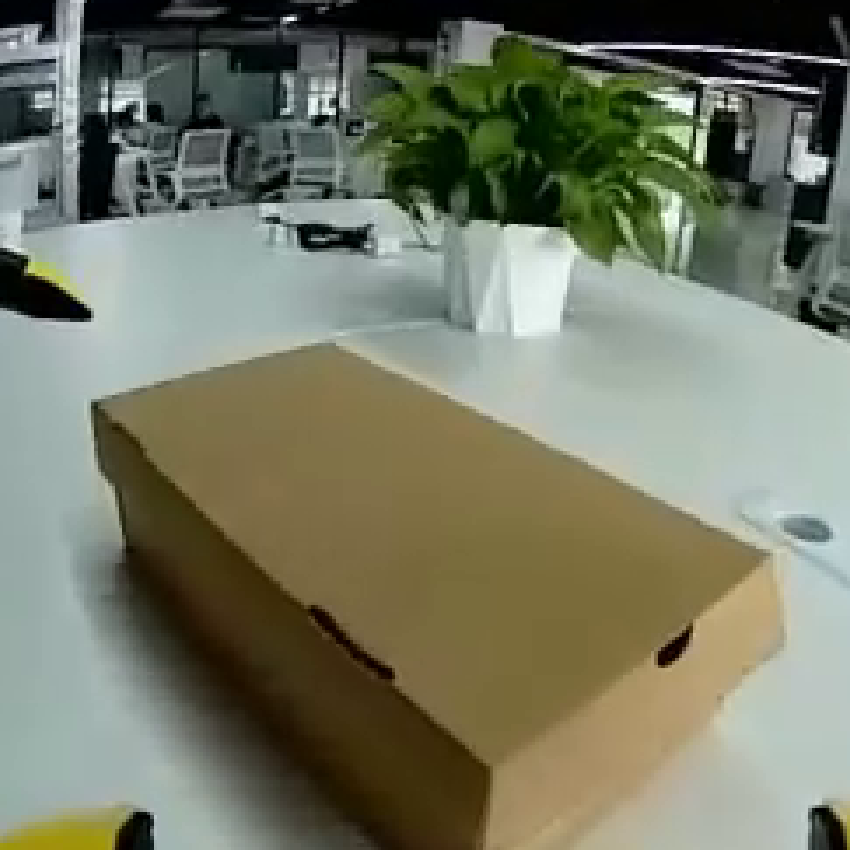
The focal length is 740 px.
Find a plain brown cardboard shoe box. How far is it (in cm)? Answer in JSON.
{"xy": [487, 631], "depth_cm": 21.7}
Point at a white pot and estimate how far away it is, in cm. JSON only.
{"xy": [501, 271], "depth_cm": 75.7}
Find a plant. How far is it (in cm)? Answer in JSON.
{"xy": [526, 141], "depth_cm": 68.4}
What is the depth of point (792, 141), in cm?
537.2
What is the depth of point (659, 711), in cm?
22.5
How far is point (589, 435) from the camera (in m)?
0.58
